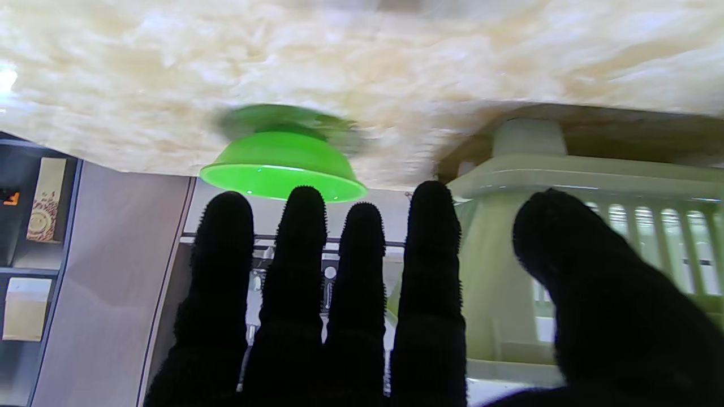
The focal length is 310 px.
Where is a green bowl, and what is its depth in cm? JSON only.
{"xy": [272, 161], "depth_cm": 26.9}
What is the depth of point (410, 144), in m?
0.340
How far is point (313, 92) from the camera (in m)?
0.243
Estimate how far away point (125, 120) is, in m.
0.328
